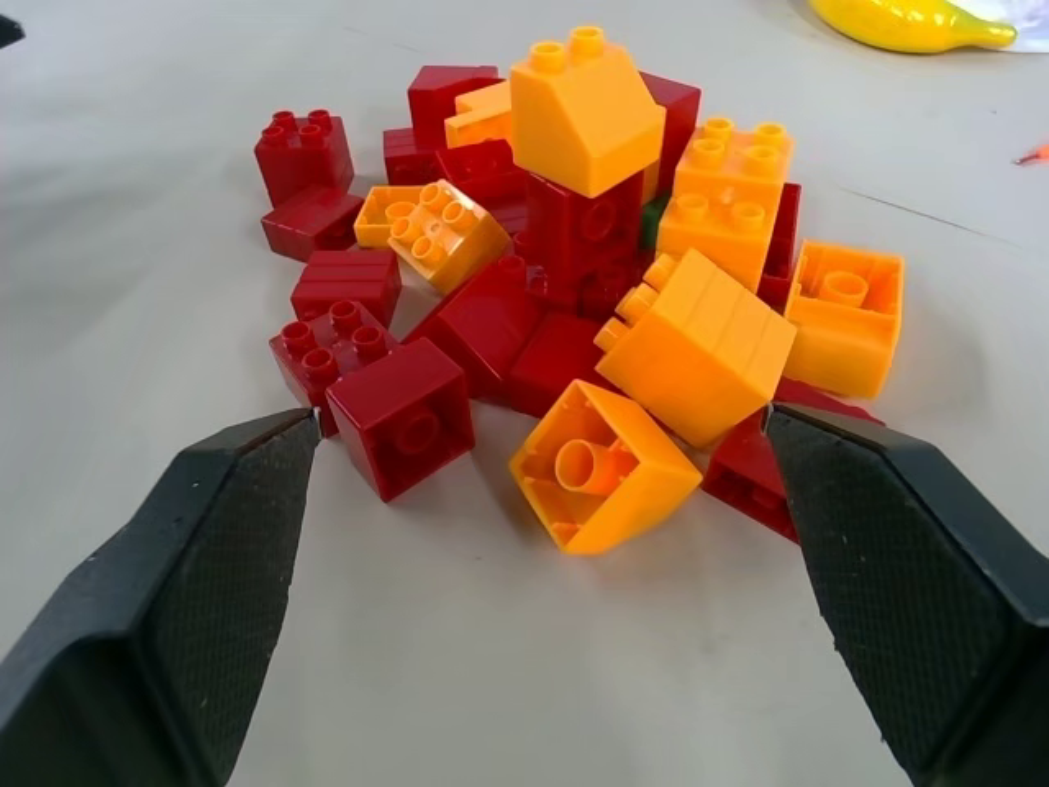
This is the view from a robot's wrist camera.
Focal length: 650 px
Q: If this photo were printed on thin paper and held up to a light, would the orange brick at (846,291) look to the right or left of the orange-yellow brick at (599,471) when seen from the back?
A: left
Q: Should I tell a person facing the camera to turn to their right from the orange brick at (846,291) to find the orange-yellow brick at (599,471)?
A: yes
